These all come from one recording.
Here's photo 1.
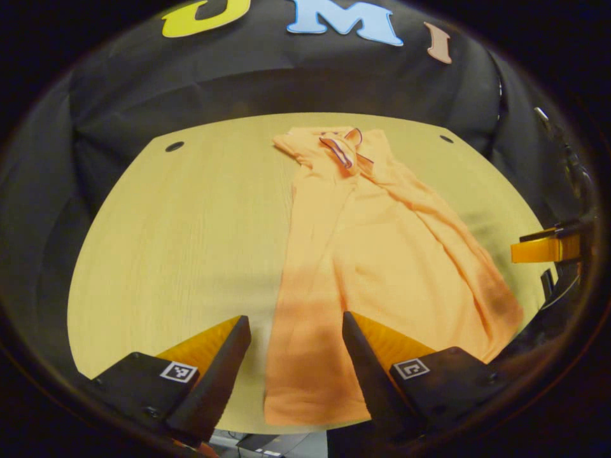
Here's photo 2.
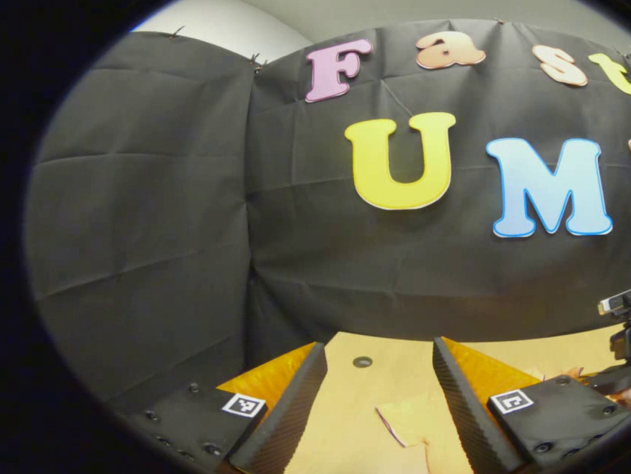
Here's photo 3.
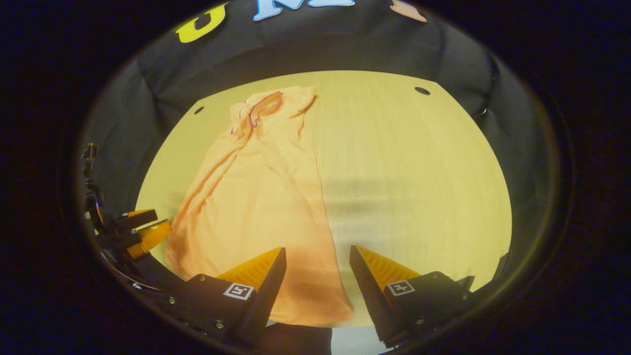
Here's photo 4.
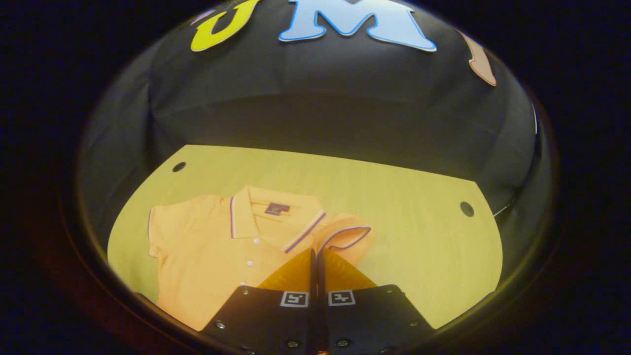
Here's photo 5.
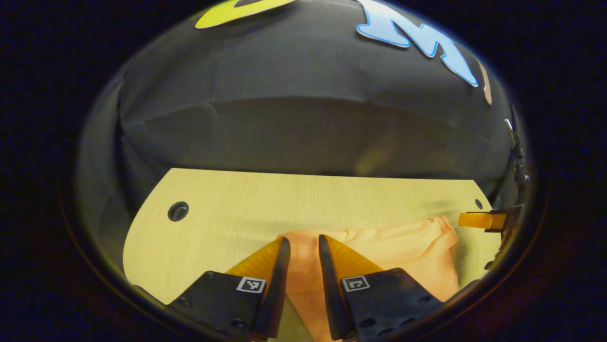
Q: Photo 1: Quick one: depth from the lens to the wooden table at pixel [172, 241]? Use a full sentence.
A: Looking through the camera, the wooden table at pixel [172, 241] is about 23.9 cm away.
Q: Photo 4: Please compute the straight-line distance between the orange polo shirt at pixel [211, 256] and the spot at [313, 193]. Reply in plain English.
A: Straight-line distance, the orange polo shirt at pixel [211, 256] to the spot at [313, 193]: 23.3 cm.
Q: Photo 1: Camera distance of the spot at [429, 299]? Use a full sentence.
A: The spot at [429, 299] appears at a camera distance of 18.6 cm.
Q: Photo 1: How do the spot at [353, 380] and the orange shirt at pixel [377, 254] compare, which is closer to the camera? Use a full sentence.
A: Between the orange shirt at pixel [377, 254] and the spot at [353, 380], the nearer to the camera turns out to be the spot at [353, 380].
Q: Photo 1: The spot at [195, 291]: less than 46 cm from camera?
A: Yes.
